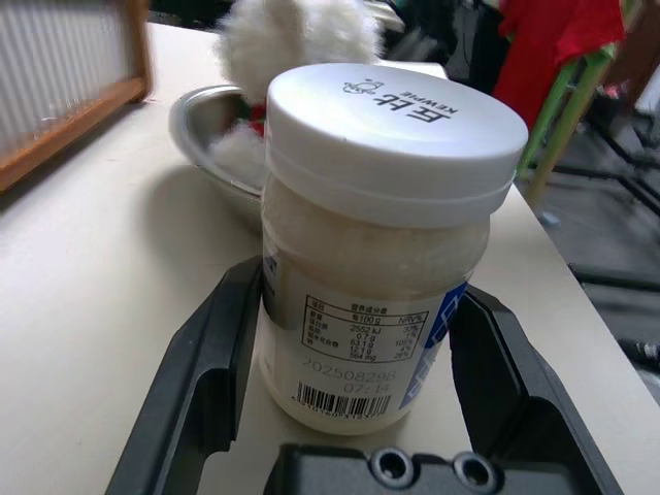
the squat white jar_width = 0.046 meters
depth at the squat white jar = 0.075 meters
